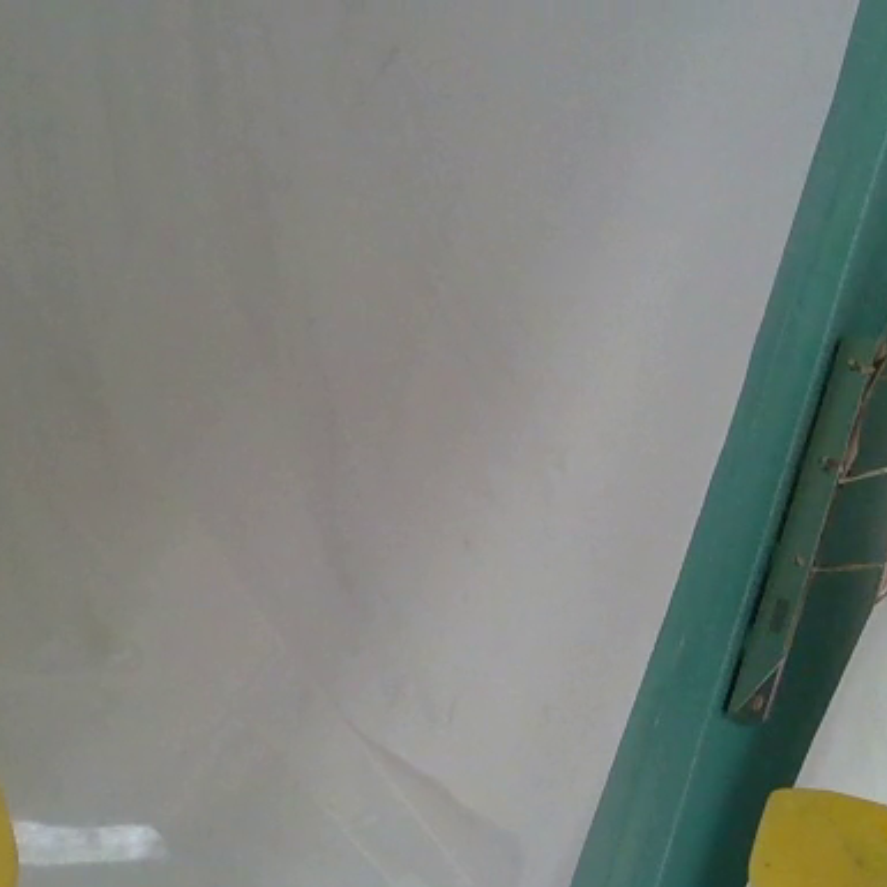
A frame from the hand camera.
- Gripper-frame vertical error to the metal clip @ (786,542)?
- Go 37 mm down.
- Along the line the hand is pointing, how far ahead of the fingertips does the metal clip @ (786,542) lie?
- That'd be 131 mm.
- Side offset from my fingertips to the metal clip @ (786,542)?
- It comes to 100 mm right.
